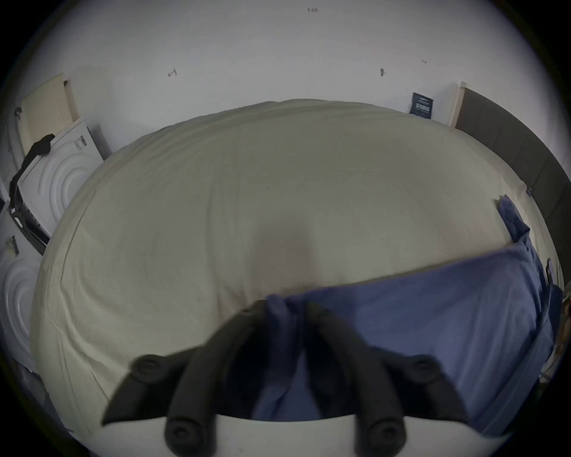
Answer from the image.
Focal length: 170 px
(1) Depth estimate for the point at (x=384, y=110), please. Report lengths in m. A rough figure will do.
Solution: 0.48 m.
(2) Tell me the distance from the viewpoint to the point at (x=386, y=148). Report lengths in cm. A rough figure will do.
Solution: 26 cm.
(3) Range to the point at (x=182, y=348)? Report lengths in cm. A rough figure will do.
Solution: 9 cm.
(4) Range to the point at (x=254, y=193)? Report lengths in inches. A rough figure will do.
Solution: 8 in.
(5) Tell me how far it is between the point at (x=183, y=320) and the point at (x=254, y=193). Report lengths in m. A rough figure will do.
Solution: 0.15 m.
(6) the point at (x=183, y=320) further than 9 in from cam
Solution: Nope.
